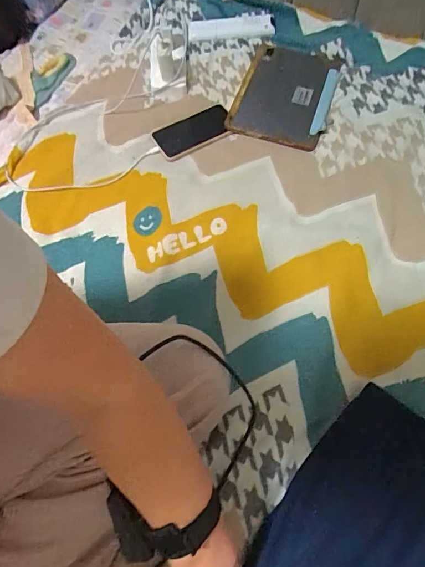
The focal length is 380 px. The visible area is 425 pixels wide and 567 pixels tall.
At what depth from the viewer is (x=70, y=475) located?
39.3cm

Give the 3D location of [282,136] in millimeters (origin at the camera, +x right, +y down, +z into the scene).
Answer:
(134, -280, 707)

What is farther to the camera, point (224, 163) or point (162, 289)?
point (224, 163)

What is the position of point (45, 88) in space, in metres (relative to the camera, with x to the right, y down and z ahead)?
(-0.397, -0.466, 0.946)

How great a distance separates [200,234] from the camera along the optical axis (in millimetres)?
636

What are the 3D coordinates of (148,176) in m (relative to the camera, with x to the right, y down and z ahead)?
(-0.113, -0.194, 0.699)

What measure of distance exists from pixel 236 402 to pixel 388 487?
0.210 meters

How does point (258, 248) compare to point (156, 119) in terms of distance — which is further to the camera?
point (156, 119)

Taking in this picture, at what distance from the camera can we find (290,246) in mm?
598

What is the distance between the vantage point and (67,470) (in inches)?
15.52

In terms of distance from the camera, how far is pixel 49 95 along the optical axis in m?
0.945

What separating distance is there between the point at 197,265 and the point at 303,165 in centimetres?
27.6

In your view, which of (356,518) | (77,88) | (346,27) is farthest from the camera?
(77,88)

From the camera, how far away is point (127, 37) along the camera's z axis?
3.078ft

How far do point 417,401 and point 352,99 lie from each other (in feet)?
1.919

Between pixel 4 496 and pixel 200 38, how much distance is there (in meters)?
0.918

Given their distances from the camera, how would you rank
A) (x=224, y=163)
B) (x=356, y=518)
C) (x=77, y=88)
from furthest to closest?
(x=77, y=88)
(x=224, y=163)
(x=356, y=518)

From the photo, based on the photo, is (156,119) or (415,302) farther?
(156,119)

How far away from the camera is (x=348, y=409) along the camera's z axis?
0.480 meters

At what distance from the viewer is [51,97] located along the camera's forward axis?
94.4 cm

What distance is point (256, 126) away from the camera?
2.365 ft

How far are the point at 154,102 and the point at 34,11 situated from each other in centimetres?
60.4

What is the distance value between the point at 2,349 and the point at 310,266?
1.465 ft
